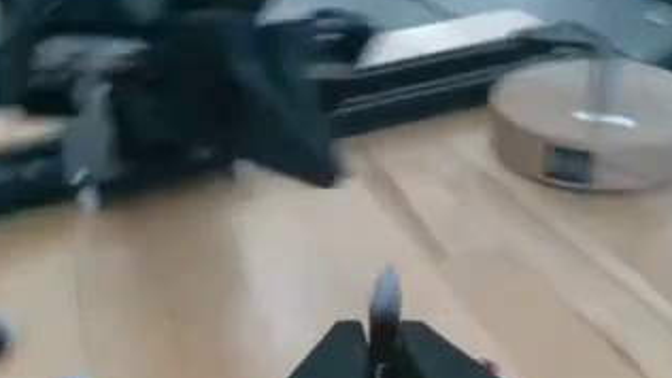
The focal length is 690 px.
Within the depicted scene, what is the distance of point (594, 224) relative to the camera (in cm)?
45.0

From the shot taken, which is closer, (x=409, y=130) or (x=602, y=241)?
(x=602, y=241)

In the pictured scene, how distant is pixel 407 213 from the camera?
47.5 cm

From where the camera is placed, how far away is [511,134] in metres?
0.505

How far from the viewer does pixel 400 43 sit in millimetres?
772

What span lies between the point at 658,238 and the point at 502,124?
0.453 ft

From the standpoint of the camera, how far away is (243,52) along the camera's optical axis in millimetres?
296

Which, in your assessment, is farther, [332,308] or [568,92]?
[568,92]

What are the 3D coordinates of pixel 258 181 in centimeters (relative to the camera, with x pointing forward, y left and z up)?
(52.8, 5.9, 0.5)

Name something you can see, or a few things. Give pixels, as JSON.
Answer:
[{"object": "brush", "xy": [381, 317]}]

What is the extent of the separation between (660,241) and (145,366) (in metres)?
0.315

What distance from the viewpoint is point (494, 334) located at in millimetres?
360

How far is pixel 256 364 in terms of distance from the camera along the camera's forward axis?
1.145ft

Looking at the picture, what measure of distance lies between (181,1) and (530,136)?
0.903 feet

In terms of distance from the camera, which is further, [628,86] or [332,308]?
[628,86]

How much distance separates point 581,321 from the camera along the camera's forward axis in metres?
0.365

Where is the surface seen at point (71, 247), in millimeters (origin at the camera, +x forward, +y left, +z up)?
(462, 179, -40)

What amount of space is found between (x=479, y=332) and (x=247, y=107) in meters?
0.171
